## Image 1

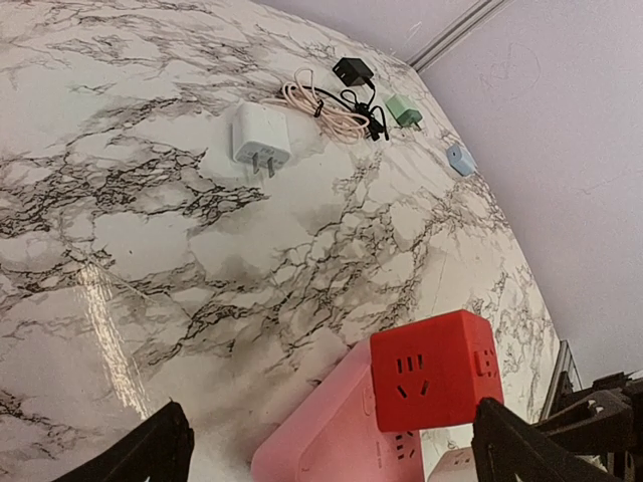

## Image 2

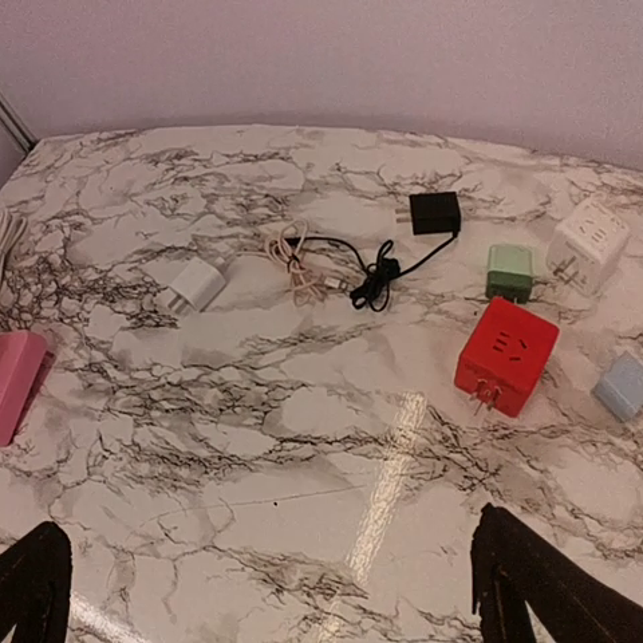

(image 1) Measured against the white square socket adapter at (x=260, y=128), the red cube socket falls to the right in the image.
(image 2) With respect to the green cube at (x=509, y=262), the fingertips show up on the left side of the frame.
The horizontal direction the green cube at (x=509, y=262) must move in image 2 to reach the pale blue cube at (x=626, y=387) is right.
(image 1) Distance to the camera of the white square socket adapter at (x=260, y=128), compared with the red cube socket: farther.
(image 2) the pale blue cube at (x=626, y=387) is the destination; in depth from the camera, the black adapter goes closer
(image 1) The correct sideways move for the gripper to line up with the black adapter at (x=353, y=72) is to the right.
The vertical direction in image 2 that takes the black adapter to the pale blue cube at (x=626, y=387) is down.
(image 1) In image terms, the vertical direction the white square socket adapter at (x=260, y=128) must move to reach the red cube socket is down.
